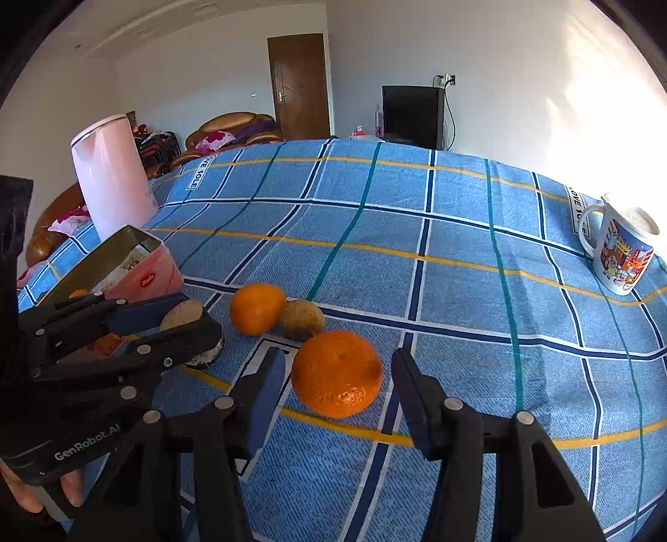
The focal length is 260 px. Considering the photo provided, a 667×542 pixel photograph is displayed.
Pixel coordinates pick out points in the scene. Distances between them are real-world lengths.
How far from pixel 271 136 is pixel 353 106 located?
1127 millimetres

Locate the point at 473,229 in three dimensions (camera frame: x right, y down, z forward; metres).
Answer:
(0.152, -0.065, 0.252)

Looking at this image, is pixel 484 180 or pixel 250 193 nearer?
pixel 484 180

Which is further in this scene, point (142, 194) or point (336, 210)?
point (142, 194)

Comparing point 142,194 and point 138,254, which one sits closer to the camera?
point 138,254

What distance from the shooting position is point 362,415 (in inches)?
4.97

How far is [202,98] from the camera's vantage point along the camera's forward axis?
2733 mm

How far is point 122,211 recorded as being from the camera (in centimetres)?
30.4

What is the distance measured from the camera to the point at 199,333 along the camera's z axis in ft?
0.381

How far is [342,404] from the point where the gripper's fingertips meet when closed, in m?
0.027

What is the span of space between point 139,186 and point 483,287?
1.683 ft

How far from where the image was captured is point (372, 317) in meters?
0.177

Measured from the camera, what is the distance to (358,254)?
0.227 meters

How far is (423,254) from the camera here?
0.736 feet

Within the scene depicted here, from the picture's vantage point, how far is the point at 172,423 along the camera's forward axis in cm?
6.2

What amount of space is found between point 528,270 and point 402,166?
203mm

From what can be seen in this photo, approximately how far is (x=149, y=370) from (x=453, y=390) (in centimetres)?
15.6

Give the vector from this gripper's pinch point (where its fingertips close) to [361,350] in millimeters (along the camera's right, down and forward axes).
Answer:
(11, -6, -9)

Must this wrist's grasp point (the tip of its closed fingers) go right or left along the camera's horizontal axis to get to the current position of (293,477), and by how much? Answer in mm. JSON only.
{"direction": "left", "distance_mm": 23}

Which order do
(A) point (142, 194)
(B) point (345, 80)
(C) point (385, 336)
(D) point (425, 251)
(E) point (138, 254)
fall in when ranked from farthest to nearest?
1. (B) point (345, 80)
2. (A) point (142, 194)
3. (E) point (138, 254)
4. (D) point (425, 251)
5. (C) point (385, 336)

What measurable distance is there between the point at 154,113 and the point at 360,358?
4.687 metres

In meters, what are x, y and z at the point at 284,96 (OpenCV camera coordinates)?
(-0.838, -3.056, 3.212)

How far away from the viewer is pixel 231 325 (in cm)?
17.7

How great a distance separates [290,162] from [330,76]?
13.996 ft

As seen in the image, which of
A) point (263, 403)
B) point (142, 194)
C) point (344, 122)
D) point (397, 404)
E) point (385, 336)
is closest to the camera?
point (263, 403)

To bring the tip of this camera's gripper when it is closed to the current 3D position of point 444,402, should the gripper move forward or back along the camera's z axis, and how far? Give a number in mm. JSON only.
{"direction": "back", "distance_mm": 56}

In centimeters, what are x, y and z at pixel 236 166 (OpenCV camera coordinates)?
(-16.4, -19.8, 36.5)
